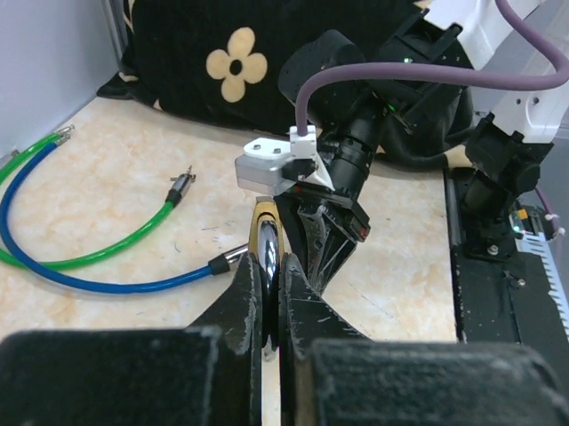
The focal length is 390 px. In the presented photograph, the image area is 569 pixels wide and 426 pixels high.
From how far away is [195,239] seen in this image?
1.743 feet

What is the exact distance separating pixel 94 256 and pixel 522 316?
1.748 ft

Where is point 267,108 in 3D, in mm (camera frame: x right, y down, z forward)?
(-30, -177, 650)

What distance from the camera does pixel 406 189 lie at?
624 millimetres

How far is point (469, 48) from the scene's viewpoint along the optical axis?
32.8 cm

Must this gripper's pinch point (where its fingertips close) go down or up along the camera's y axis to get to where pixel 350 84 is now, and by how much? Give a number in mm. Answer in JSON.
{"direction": "up", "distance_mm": 129}

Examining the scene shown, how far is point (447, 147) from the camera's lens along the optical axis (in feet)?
2.10

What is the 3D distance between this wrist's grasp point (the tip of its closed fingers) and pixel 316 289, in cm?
24.6

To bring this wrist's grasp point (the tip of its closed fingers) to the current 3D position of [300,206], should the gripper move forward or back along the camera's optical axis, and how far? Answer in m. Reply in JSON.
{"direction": "forward", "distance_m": 0.178}

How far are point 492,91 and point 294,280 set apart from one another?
0.82 m

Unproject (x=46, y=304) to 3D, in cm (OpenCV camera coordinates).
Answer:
(-28.4, 11.0, 44.6)

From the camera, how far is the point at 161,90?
71.6 centimetres

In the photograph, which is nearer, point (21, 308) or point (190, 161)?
point (21, 308)

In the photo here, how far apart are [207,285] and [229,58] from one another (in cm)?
36.9

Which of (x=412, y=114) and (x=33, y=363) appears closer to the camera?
(x=33, y=363)

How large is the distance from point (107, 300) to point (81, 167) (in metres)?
0.28

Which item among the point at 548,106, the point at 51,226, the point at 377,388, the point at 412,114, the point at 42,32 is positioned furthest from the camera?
the point at 42,32

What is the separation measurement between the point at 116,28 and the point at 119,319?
0.67 m

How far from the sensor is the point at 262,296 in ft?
0.32

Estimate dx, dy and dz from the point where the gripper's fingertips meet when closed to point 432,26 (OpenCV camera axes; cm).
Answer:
(13.4, -18.4, 18.9)

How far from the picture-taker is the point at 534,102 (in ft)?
1.45

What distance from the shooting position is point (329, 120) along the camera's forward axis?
0.34 metres

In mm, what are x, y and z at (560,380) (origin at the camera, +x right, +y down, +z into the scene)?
(289, 175, 407)

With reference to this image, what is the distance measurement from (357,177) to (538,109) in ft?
0.81

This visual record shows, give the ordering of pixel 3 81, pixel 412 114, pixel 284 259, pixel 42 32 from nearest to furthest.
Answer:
pixel 284 259 → pixel 412 114 → pixel 3 81 → pixel 42 32

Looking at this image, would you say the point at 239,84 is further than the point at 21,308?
Yes

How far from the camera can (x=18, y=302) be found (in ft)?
1.47
